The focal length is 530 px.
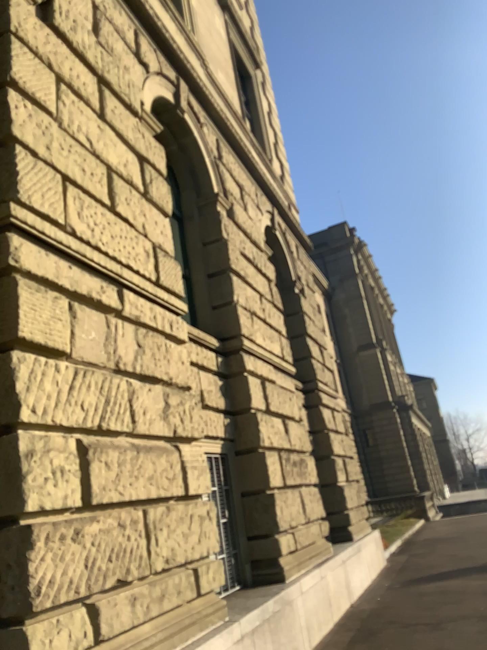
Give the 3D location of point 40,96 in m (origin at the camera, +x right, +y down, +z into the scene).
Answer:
(-1.63, -1.79, 4.31)

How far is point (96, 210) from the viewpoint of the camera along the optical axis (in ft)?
15.0

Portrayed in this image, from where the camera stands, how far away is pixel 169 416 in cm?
476

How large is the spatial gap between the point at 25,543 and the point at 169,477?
1.67m

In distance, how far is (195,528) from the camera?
15.4 ft

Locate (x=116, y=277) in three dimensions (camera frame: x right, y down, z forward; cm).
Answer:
(-108, -36, 459)

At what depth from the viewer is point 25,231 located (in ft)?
11.7

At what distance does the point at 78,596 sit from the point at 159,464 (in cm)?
136

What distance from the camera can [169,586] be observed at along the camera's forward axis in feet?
13.2

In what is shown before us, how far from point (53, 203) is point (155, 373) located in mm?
1671

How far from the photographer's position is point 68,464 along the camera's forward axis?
11.1 ft

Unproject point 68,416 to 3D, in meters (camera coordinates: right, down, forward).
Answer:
(-1.14, 0.65, 3.50)

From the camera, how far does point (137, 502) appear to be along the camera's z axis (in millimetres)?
3955

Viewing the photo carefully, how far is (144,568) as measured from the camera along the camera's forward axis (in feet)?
12.3

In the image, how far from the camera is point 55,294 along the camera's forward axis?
3.73m
